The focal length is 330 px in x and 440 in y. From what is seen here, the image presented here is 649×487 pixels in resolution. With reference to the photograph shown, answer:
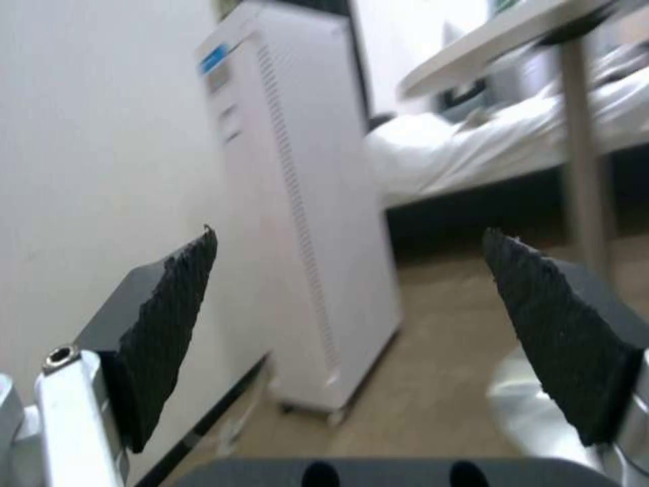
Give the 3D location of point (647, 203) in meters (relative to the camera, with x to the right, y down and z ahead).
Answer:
(1.701, -0.146, 1.709)

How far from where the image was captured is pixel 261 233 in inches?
43.03

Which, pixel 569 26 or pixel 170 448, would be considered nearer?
pixel 569 26

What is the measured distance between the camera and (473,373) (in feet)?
3.653

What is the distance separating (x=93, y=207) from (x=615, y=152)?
219.8 centimetres

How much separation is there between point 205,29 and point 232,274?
2.848ft

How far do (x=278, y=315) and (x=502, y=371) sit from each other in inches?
29.68

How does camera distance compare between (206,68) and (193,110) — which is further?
(193,110)

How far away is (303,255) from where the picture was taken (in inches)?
39.94

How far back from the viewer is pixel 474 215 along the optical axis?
197.8 centimetres

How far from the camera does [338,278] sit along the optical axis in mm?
1139

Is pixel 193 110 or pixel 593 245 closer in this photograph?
pixel 593 245

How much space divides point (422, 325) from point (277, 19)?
3.632ft

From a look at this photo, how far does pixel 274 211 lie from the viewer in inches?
40.70

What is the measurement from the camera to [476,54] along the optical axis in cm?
61.1

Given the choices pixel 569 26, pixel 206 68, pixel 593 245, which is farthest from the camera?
pixel 206 68

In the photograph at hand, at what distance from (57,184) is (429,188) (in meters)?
1.763

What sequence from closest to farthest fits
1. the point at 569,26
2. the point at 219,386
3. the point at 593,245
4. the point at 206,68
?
the point at 569,26
the point at 593,245
the point at 206,68
the point at 219,386

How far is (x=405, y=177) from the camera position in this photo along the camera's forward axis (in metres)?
2.036

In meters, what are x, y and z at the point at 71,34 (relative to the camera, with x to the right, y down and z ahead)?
(-0.842, -0.516, 1.080)

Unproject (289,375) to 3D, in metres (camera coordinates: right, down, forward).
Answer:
(-0.130, 0.364, 1.179)

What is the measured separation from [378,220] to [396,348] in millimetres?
420

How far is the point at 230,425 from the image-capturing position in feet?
4.258
